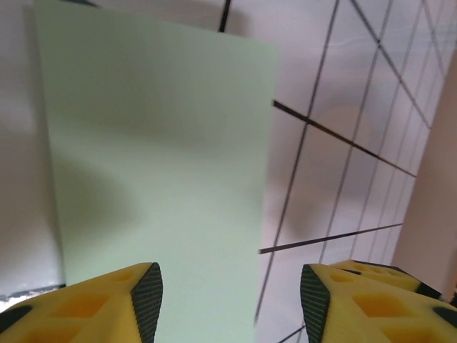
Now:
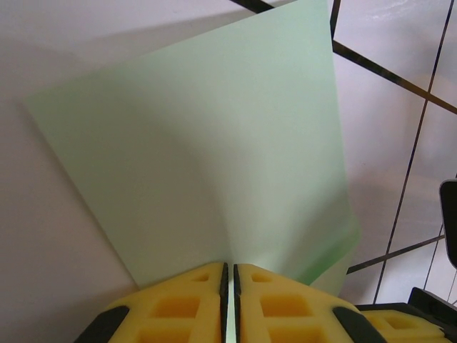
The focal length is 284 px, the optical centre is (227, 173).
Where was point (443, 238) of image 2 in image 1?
[331, 239]
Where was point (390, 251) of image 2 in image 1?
[277, 244]
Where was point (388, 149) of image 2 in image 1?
[271, 158]
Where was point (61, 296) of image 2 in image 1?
out of view
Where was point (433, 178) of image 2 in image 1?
[317, 187]
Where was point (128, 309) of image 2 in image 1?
on the gripper
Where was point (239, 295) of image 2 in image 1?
on the gripper
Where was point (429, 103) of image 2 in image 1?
[309, 125]
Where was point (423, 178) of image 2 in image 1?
[307, 186]
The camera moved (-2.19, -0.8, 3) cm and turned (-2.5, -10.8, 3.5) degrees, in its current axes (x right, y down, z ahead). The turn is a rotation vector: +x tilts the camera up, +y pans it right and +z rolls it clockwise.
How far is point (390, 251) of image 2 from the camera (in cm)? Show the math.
Same point in image 1: (277, 244)
Lens distortion: small
With the camera's turn undone = (277, 244) rotated by (2.5, 10.8, -3.5) degrees = (338, 229)
Shift in x = 338 - 390 = -52 px
Pixels from centre = 338 - 227 = 111 px
Depth = (focal length * move right - pixels from centre * move ahead) / shift = (284 * (-2.19) - 111 * 3) / (-52) = (-621.96 - 333) / (-52) = -954.96 / (-52) = 18.4 cm
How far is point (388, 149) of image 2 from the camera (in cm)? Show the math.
Same point in image 1: (271, 158)
Lens distortion: small
With the camera's turn undone = (271, 158) rotated by (2.5, 10.8, -3.5) degrees = (327, 140)
Shift in x = 327 - 388 = -61 px
Pixels from centre = 327 - 227 = 100 px
Depth = (focal length * move right - pixels from centre * move ahead) / shift = (284 * (-2.19) - 100 * 3) / (-61) = (-621.96 - 300) / (-61) = -921.96 / (-61) = 15.1 cm
